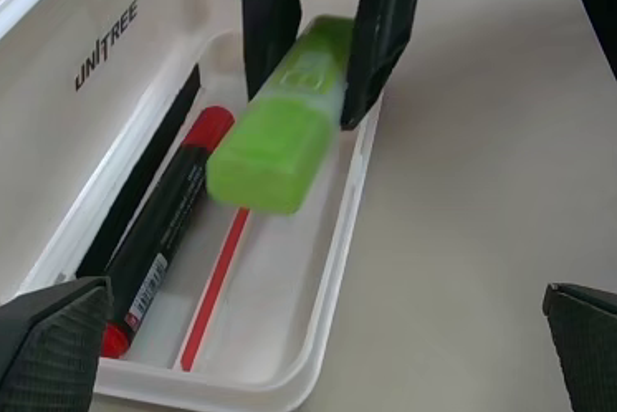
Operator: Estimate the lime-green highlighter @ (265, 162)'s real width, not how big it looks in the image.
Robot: 2.7 cm
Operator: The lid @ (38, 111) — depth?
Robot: 18.7 cm
